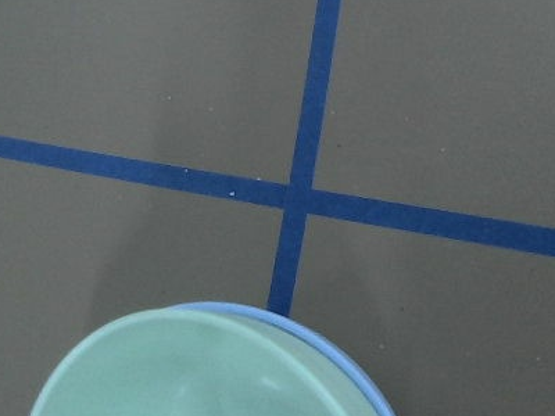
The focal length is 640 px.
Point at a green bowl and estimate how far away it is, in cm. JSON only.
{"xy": [214, 397], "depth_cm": 23.7}
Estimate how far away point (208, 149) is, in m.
0.270
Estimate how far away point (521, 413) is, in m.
0.226
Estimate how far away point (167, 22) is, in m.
0.283
